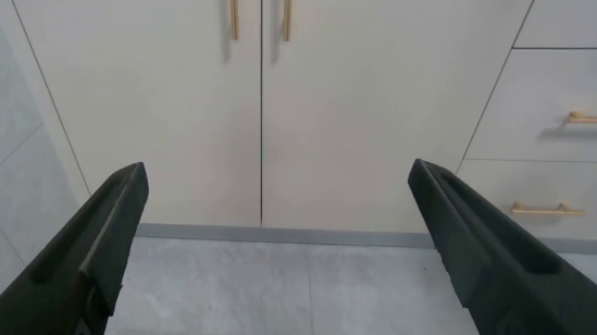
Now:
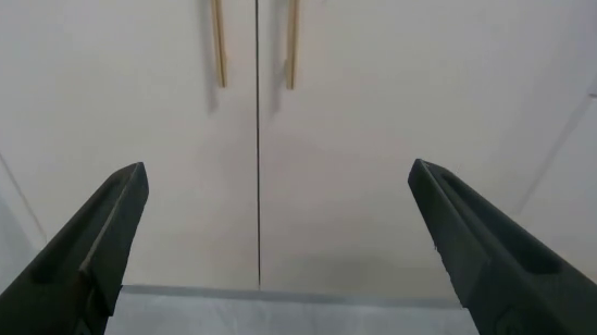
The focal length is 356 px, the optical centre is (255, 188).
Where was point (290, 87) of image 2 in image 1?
[287, 40]
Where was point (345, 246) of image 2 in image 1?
[331, 181]
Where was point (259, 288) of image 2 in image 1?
[261, 225]
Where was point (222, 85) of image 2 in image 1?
[234, 38]
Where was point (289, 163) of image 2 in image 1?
[285, 105]
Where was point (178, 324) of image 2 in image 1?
[191, 263]
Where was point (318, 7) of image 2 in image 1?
out of view
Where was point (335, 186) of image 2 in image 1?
[322, 125]
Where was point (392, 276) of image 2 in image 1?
[371, 211]
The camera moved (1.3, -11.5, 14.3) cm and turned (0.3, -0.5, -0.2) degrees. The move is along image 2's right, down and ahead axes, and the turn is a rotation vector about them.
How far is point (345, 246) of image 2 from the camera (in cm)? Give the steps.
In image 1: (331, 181)
Lens distortion: small
Corrected for the turn = (331, 181) rotated by (-0.3, 0.5, 0.2) degrees = (334, 183)
Disparity in y = 183 − 246 = -63 px
Pixels from centre = 183 − 188 = -5 px
Depth = (focal length × move down − pixels from centre × move ahead) / disparity = (356 × (-11.5) − (-5) × 14.3) / (-63) = (-4094 − (-71.5)) / (-63) = -4022.5 / (-63) = 63.8 cm
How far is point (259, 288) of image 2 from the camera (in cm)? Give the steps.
In image 1: (261, 225)
Lens distortion: small
Corrected for the turn = (261, 225) rotated by (-0.3, 0.5, 0.2) degrees = (264, 227)
Disparity in y = 227 − 288 = -61 px
Pixels from centre = 227 − 188 = 39 px
Depth = (focal length × move down − pixels from centre × move ahead) / disparity = (356 × (-11.5) − 39 × 14.3) / (-61) = (-4094 − 557.7) / (-61) = -4651.7 / (-61) = 76.3 cm
